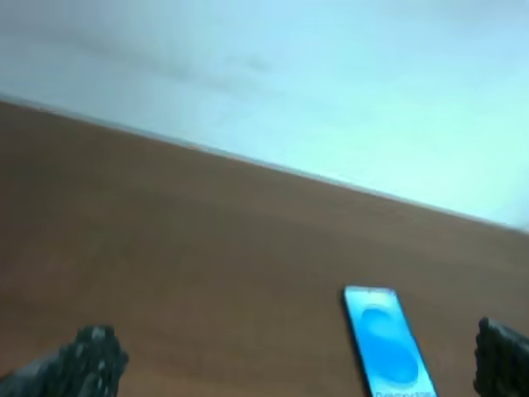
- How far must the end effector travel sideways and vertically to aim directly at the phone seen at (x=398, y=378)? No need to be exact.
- 100 millimetres to the right / 254 millimetres down
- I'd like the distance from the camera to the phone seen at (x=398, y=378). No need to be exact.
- 389 millimetres
